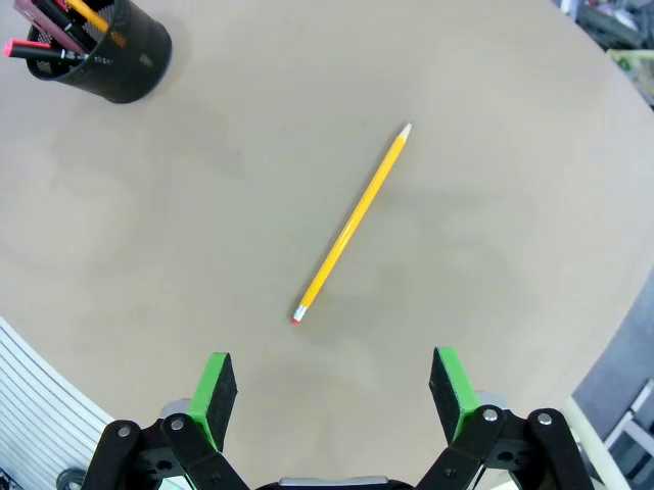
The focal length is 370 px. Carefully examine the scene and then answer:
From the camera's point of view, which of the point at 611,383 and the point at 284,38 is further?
the point at 611,383

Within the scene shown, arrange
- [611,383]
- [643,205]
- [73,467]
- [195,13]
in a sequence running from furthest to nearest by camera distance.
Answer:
[611,383]
[73,467]
[643,205]
[195,13]

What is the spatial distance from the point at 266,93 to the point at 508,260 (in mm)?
242

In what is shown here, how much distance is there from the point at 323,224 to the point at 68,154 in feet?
0.812

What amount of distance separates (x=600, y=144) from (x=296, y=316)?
1.050 ft

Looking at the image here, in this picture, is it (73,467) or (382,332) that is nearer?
(382,332)

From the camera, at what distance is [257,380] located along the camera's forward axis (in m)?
0.312

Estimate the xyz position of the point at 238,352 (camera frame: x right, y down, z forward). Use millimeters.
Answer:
(-77, 84, 307)

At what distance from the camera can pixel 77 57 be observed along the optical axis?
197 mm

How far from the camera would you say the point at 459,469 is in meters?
0.075

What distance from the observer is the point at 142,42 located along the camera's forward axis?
0.217 m

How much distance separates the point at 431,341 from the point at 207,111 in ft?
0.873

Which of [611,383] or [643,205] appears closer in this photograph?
[643,205]

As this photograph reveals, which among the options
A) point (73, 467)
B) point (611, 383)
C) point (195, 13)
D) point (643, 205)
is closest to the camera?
point (195, 13)

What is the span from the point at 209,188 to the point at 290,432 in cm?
23.1

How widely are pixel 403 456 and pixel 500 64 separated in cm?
37.4

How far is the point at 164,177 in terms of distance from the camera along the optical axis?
281 mm

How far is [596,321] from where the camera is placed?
0.300m

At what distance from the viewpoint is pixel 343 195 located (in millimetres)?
283

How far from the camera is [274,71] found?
0.266 m

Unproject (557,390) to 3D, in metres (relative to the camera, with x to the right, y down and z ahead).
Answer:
(0.237, 0.139, 0.314)

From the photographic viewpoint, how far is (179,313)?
0.990 ft

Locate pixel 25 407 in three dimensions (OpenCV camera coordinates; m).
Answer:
(-0.571, 0.287, 0.484)
